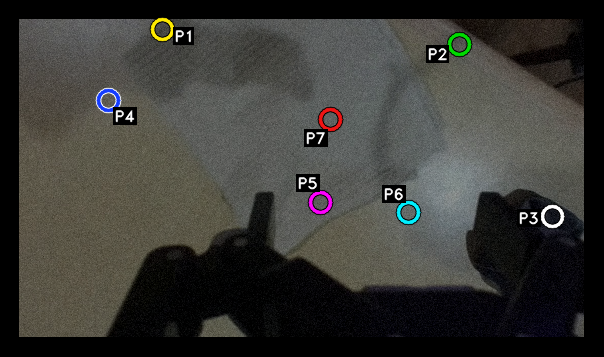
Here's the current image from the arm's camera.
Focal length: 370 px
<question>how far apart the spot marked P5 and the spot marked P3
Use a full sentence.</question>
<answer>The spot marked P3 lies at a distance from the spot marked P5 of about 205 mm.</answer>
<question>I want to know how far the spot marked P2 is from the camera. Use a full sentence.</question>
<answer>The z-distance from the camera to the spot marked P2 is 309 mm.</answer>
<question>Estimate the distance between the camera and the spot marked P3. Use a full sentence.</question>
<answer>The distance between the lens and the spot marked P3 is 327 mm.</answer>
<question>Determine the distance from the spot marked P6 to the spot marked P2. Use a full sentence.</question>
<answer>The actual distance between the spot marked P6 and the spot marked P2 is close to 151 mm.</answer>
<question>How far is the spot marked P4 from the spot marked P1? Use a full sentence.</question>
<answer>The Euclidean distance from the spot marked P4 to the spot marked P1 measures 75 mm.</answer>
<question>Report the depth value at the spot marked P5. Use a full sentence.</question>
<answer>The camera sees the spot marked P5 at a depth of 327 mm.</answer>
